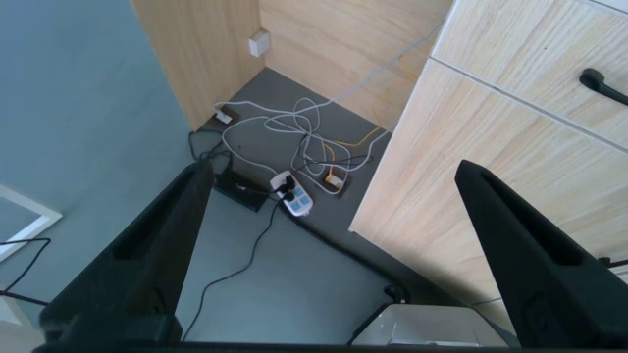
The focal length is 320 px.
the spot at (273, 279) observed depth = 967 mm
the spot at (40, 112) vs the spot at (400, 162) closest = the spot at (400, 162)
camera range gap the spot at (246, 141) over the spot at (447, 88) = 697 mm
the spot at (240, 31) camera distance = 1096 mm
